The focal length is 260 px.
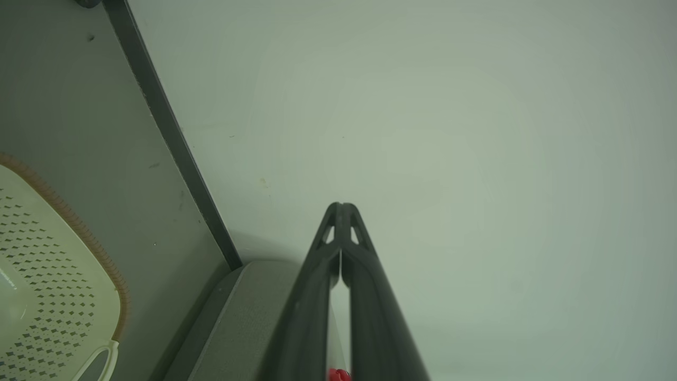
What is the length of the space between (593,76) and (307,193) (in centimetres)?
61.4

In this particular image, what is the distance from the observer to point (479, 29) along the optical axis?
1.402ft

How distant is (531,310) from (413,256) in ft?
1.404

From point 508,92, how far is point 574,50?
120mm

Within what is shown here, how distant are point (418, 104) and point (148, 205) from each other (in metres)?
0.613

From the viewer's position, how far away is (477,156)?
1.799 ft

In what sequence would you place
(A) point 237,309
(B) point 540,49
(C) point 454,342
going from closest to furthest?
(B) point 540,49
(A) point 237,309
(C) point 454,342

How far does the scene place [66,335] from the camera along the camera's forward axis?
326mm

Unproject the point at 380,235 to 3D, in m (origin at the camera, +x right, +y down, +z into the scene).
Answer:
(0.113, 0.094, 0.685)

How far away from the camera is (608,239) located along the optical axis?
0.579 meters

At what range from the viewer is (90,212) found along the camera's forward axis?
430mm

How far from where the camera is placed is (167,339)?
58.0 centimetres

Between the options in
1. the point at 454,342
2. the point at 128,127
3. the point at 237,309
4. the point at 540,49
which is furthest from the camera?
the point at 454,342

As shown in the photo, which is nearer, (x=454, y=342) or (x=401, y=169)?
(x=401, y=169)

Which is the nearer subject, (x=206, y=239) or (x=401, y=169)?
(x=401, y=169)

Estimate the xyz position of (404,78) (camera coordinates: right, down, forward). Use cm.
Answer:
(12.6, -23.0, 48.1)

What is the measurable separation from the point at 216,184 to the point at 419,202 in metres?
0.504

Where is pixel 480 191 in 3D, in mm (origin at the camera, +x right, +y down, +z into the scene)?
(332, -19, 591)

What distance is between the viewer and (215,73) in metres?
0.497

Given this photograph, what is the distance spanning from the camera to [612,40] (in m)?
0.404

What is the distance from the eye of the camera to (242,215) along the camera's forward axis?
68.5 cm

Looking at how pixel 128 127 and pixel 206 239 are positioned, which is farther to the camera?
pixel 206 239

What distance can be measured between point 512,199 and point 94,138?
859 mm
